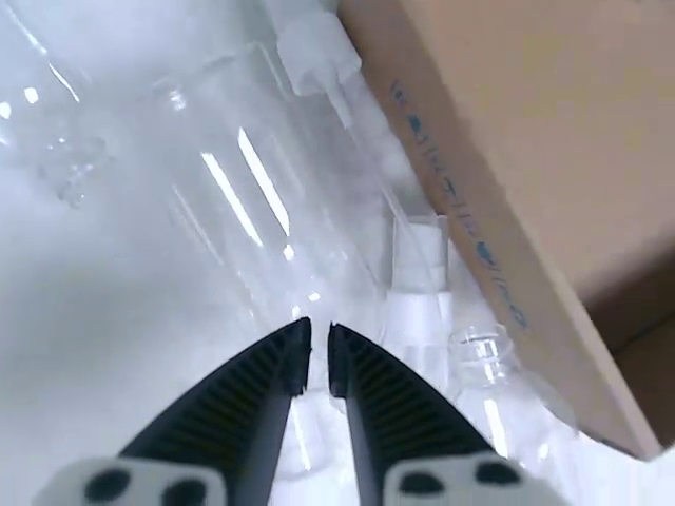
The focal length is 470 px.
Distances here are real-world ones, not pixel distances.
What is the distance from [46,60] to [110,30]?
2.3cm

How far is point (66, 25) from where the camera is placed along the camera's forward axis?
0.16 meters

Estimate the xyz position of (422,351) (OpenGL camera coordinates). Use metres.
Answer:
(0.028, -0.037, -0.177)

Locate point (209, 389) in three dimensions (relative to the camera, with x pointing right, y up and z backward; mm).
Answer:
(-29, -29, -100)

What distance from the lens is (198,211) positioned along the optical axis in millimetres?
169

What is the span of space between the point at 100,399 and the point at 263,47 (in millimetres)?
136

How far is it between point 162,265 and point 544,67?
156mm

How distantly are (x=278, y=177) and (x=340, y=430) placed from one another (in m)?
0.10

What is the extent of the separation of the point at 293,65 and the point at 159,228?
0.07 metres

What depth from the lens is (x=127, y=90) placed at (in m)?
0.16

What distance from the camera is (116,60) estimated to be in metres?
0.16

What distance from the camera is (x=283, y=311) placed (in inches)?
6.81

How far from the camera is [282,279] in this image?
6.80 inches

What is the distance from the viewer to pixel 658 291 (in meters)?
0.18

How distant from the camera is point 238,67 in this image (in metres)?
0.17

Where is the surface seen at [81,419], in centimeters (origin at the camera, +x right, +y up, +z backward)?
(-9.3, -5.8, -16.7)

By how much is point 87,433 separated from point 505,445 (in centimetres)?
15.6

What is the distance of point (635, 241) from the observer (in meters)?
0.18
